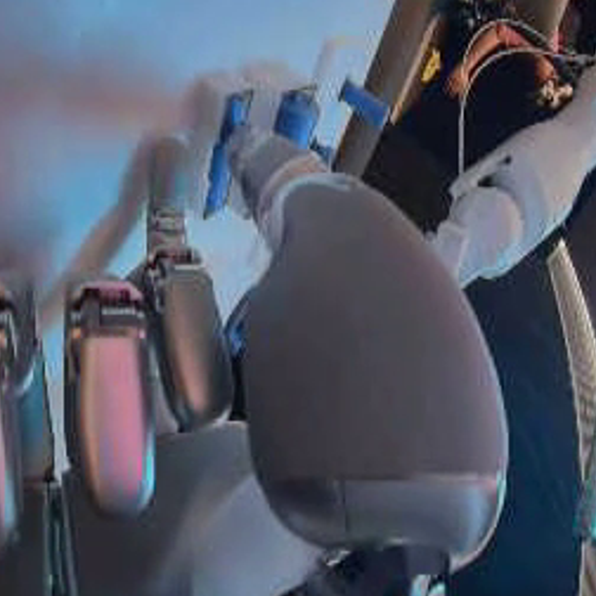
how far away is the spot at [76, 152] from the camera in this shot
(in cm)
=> approx. 7.7 centimetres
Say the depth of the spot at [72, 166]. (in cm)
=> approx. 7.8 centimetres
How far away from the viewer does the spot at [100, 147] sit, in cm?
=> approx. 8.4 centimetres
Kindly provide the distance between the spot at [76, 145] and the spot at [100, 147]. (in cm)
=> approx. 1.0 centimetres
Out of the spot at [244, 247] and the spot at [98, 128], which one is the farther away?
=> the spot at [244, 247]
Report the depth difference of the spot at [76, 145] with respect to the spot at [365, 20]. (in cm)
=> approx. -15.2 centimetres
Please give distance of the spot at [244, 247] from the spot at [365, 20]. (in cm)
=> approx. 18.9 centimetres
